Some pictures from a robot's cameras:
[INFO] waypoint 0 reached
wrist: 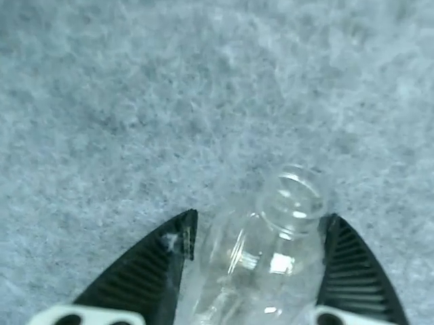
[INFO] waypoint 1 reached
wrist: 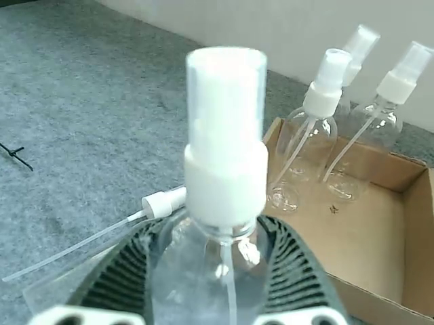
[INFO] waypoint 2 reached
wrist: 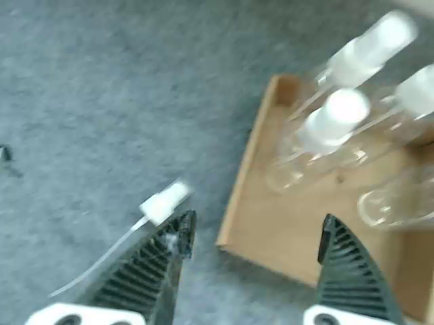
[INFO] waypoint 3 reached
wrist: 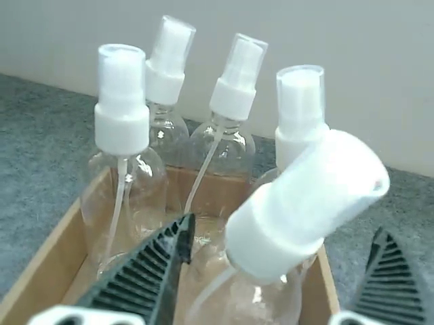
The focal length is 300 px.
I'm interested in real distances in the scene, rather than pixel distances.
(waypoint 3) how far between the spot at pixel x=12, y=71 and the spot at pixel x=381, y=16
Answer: Approx. 485 mm.
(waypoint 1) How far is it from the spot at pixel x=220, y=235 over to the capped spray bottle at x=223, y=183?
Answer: Approx. 22 mm.
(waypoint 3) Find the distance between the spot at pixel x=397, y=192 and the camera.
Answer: Approx. 331 mm.
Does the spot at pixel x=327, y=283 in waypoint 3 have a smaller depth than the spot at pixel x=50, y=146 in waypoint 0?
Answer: No.
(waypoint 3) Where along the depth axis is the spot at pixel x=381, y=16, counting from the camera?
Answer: Approx. 312 mm.
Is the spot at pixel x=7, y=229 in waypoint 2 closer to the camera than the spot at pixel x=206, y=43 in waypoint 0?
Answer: No.
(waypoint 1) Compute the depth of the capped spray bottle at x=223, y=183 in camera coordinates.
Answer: Approx. 87 mm.
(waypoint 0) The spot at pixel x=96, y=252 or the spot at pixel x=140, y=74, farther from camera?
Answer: The spot at pixel x=96, y=252.
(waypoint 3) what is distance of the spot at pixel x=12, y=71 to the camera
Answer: Approx. 442 mm.
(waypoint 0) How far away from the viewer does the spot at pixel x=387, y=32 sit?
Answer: Approx. 84 mm.
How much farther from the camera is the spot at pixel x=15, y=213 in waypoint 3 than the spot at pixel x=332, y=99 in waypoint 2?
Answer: 84 mm.
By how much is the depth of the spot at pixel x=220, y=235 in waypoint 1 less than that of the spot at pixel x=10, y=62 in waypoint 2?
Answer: 210 mm.
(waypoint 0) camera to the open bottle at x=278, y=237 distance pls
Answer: Approx. 115 mm.
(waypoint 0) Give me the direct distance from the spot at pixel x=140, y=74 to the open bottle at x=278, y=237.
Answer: Approx. 75 mm.
